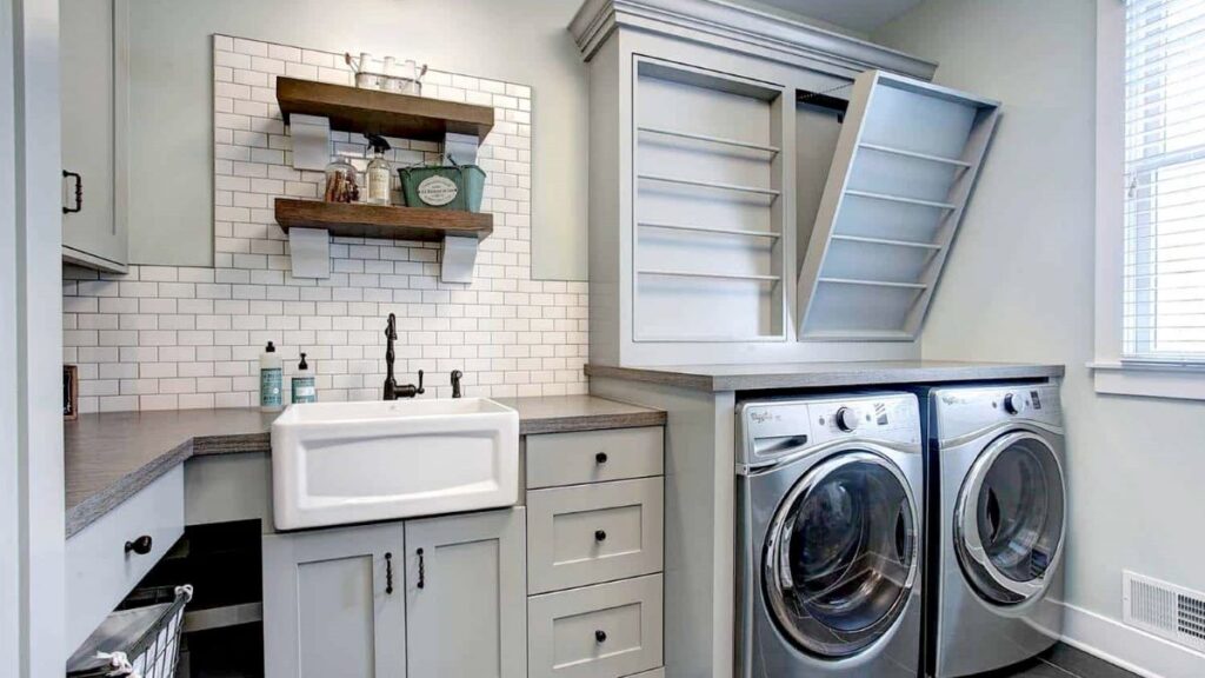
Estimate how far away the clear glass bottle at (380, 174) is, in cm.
205.9
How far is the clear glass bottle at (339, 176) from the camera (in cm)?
200.8
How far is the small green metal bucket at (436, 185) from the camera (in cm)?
212.3
